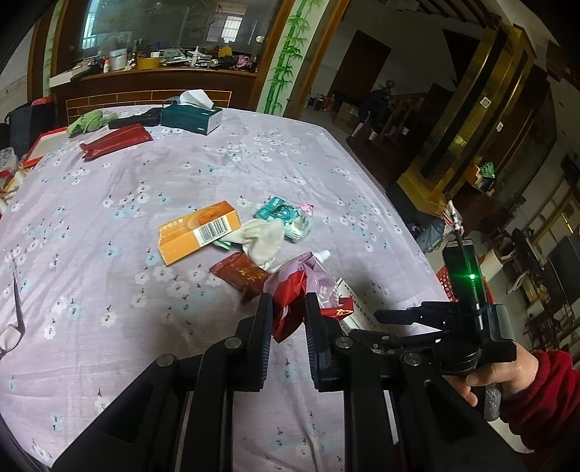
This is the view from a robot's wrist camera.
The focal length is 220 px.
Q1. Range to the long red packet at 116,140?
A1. 34.2 centimeters

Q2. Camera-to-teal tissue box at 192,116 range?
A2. 43.8 centimeters

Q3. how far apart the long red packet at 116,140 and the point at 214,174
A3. 26.5 centimeters

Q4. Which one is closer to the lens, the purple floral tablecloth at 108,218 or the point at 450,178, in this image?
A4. the purple floral tablecloth at 108,218

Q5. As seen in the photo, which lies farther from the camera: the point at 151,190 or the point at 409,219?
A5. the point at 409,219

